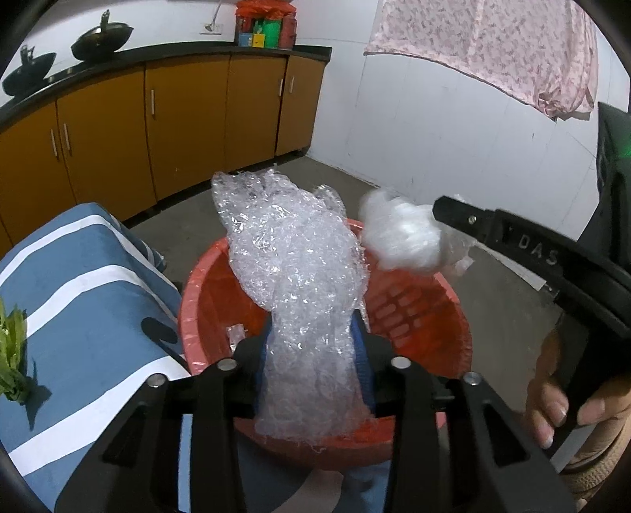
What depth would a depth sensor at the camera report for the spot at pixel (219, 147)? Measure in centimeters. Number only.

107.2

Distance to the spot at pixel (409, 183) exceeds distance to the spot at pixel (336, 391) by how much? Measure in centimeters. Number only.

128.5

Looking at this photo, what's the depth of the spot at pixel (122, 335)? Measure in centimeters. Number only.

14.0

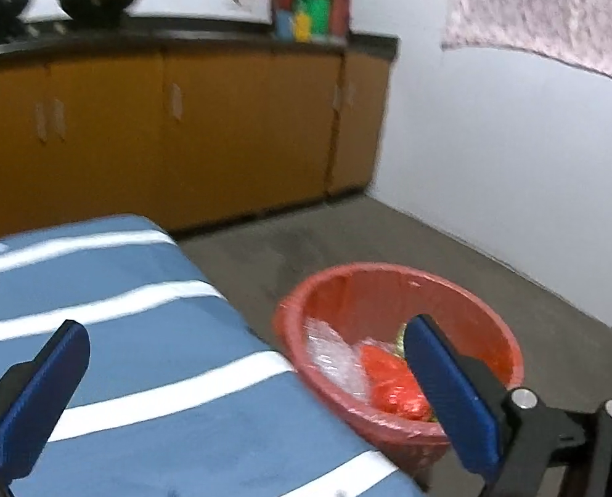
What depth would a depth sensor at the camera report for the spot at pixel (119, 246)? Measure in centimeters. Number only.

44.7

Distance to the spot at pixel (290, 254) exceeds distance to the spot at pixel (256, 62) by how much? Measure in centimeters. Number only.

23.3

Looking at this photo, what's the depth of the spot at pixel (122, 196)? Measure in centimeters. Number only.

111.5

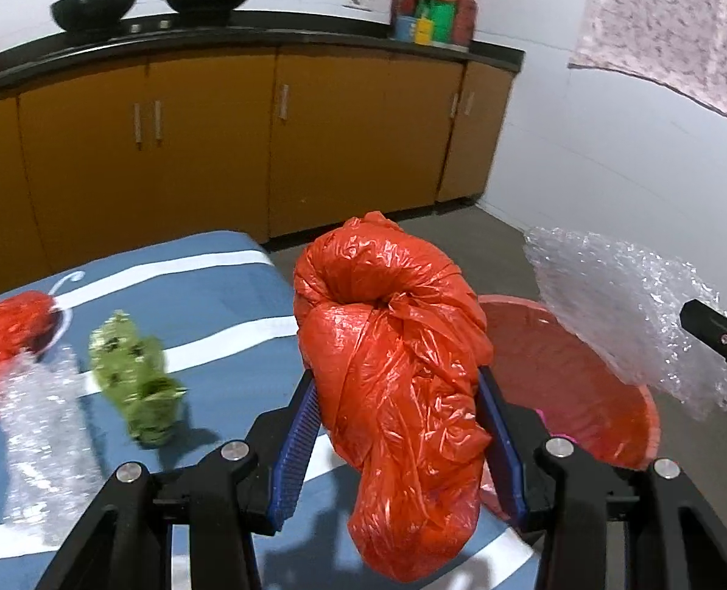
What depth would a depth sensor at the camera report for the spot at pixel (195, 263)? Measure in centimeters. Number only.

39.6

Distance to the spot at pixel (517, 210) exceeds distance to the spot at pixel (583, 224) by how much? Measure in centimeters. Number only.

26.3

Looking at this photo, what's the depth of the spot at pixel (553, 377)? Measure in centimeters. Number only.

42.6

